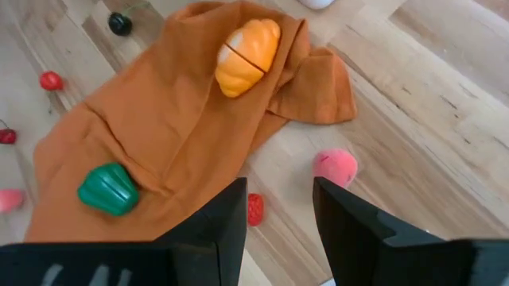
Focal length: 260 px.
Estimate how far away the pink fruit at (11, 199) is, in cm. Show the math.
Actual span: about 2.7 cm
Edges: (11, 188), (11, 210)
Apparent span = 210 - 188 = 22 px
Depth = focal length * actual span / apparent span = 260 * 2.7 / 22 = 31.9 cm
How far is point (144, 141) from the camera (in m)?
0.269
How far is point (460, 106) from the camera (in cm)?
18.6
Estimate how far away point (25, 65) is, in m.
0.371
